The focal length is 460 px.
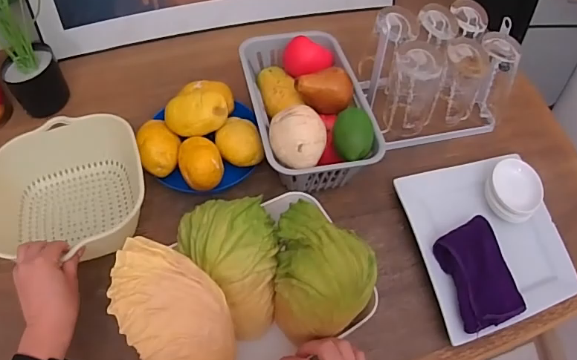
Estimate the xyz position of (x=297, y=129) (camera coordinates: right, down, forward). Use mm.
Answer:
(11, -61, 549)

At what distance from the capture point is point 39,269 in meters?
0.40

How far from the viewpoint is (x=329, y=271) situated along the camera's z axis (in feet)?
1.29

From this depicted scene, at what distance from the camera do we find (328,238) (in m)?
0.41

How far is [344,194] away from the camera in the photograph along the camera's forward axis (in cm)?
65.4

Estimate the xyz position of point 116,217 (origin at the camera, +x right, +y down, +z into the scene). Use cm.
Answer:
(-20.3, 4.6, 51.5)

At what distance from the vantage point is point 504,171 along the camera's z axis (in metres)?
0.61

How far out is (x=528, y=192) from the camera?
613mm

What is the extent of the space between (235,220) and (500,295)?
0.35 meters

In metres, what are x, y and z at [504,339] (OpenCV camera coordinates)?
(0.303, 0.206, 0.541)

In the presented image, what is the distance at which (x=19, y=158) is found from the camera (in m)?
0.54

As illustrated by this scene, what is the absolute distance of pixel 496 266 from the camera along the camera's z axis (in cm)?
54.7

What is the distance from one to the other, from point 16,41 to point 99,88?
0.19 metres

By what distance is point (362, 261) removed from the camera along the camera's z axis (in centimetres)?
40.5

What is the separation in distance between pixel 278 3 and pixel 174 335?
26.95 inches
